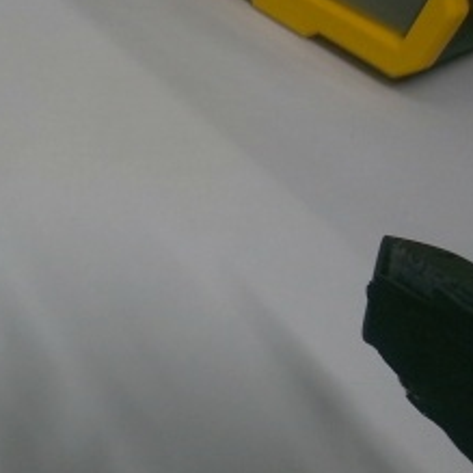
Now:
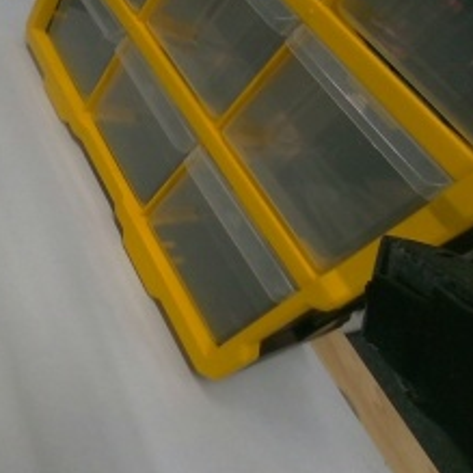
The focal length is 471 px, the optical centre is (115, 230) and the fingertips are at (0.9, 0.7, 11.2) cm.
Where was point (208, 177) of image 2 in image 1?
out of view
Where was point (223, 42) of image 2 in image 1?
out of view
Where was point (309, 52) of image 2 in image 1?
out of view
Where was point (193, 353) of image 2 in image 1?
[380, 58]
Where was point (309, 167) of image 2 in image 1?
out of view
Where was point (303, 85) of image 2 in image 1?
out of view
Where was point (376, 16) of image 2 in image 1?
out of view
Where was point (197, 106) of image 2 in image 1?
out of view
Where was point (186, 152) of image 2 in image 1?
out of view
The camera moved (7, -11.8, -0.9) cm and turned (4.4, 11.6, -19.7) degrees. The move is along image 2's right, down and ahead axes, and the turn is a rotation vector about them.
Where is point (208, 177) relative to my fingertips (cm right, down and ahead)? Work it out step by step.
Match in image 1: out of view, so can't triangulate
Depth by eye ≈ 31.3 cm
Right of the camera = (x − centre x) × depth ÷ focal length = (208 − 115) × 31.3 ÷ 471 = 6.2 cm
Down from the camera = (y − centre y) × depth ÷ focal length = (177 − 230) × 31.3 ÷ 471 = -3.5 cm
Offset = (right, down, depth) − fingertips = (6.2, -3.5, 31.3) − (0.9, 0.7, 11.2) = (5.3, -4.2, 20.1) cm
If I closed now, would that point be between the fingertips? no
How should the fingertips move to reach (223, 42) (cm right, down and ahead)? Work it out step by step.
Match in image 1: out of view, so can't triangulate
Depth by eye ≈ 31.2 cm
Right of the camera = (x − centre x) × depth ÷ focal length = (223 − 115) × 31.2 ÷ 471 = 7.2 cm
Down from the camera = (y − centre y) × depth ÷ focal length = (42 − 230) × 31.2 ÷ 471 = -12.5 cm
Offset = (right, down, depth) − fingertips = (7.2, -12.5, 31.2) − (0.9, 0.7, 11.2) = (6.3, -13.2, 20.0) cm
If I closed now, would that point be between the fingertips? no
